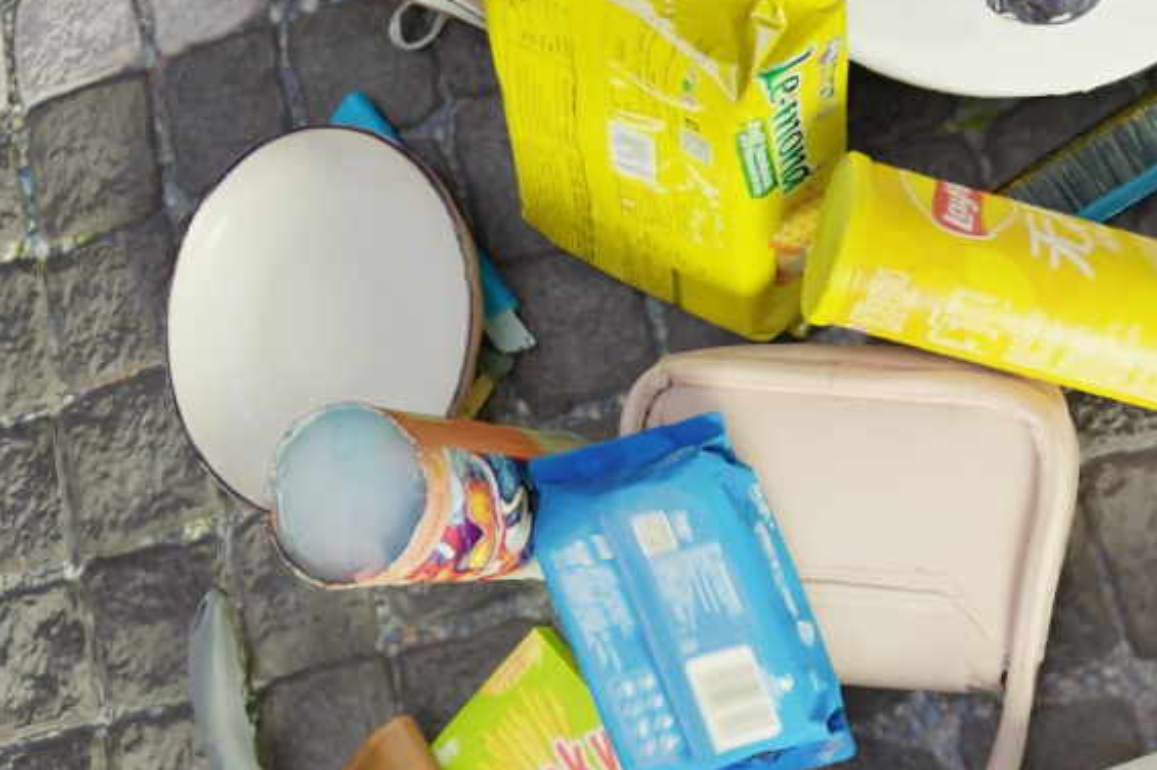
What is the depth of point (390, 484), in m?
0.911
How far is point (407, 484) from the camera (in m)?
0.760
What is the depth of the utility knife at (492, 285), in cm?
93.8
